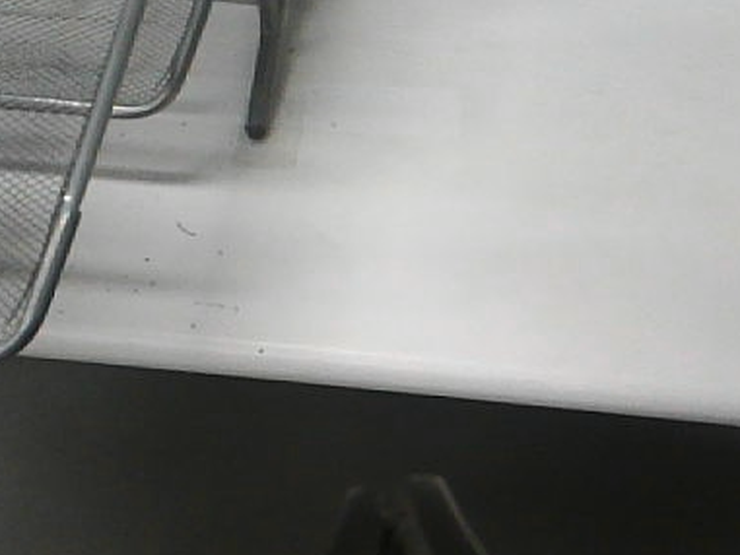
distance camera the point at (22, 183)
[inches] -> ~17.7 inches
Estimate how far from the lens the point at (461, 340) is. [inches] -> ~15.7 inches
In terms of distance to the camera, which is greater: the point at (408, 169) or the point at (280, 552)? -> the point at (280, 552)
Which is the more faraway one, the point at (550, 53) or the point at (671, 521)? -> the point at (671, 521)
